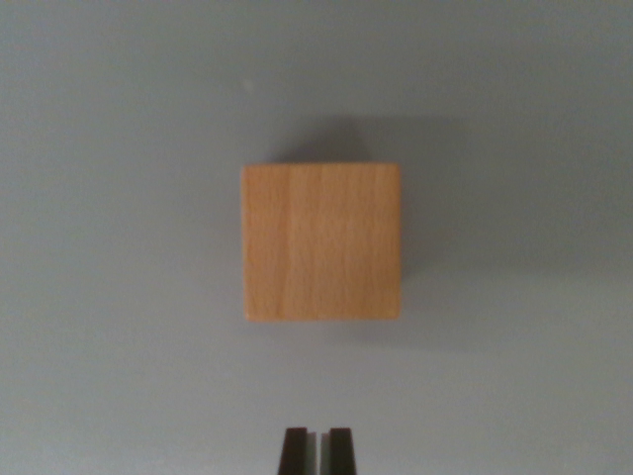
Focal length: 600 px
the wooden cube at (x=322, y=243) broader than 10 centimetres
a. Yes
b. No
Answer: b
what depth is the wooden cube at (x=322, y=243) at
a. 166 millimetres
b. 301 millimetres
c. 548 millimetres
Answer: a
